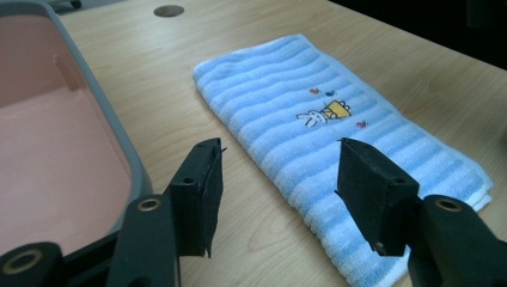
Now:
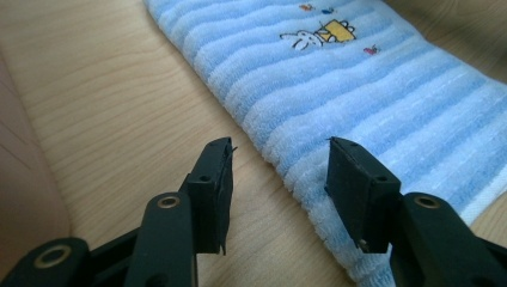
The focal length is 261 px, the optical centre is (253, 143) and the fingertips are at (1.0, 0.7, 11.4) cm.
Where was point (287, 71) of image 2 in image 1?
[303, 143]
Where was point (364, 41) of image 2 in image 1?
[356, 117]
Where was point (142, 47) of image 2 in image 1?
[198, 121]
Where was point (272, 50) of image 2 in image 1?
[291, 128]
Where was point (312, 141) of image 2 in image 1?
[321, 193]
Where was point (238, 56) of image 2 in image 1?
[269, 134]
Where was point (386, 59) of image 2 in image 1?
[372, 131]
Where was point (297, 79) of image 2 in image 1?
[309, 149]
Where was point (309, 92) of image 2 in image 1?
[318, 159]
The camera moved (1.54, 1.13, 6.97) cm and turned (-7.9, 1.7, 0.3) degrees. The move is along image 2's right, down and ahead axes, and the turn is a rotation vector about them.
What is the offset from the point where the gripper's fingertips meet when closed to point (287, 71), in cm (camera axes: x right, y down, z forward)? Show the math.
Match in image 1: (303, 143)
Lens distortion: small
Corrected for the turn = (303, 143) rotated by (7.9, -1.7, -0.3) degrees = (295, 107)
Parallax in y = 107 - 71 = 36 px
Pixels from centre = 107 - 143 = -36 px
Depth = (focal length · move down - pixels from centre · move ahead) / parallax = (261 · 1.13 - (-36) · 6.97) / 36 = (294.93 - (-250.92)) / 36 = 545.85 / 36 = 15.2 cm
Right of the camera = (x - centre x) · depth / focal length = (287 - 253) · 15.2 / 261 = 2.0 cm
Down from the camera = (y - centre y) · depth / focal length = (71 - 143) · 15.2 / 261 = -4.2 cm
Offset = (right, down, depth) - fingertips = (2.0, -4.2, 15.2) - (1.0, 0.7, 11.4) = (1.0, -4.9, 3.8) cm
If I closed now, would that point be between the fingertips? no
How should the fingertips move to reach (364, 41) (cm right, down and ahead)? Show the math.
Match in image 1: (356, 117)
Lens distortion: small
Corrected for the turn = (356, 117) rotated by (7.9, -1.7, -0.3) degrees = (349, 80)
Parallax in y = 80 - 41 = 39 px
Pixels from centre = 80 - 143 = -63 px
Depth = (focal length · move down - pixels from centre · move ahead) / parallax = (261 · 1.13 - (-63) · 6.97) / 39 = (294.93 - (-439.11)) / 39 = 734.04 / 39 = 18.8 cm
Right of the camera ≈ 8.0 cm
Down from the camera ≈ -7.5 cm
Offset = (right, down, depth) - fingertips = (8.0, -7.5, 18.8) - (1.0, 0.7, 11.4) = (7.0, -8.2, 7.4) cm
If I closed now, would that point be between the fingertips? no
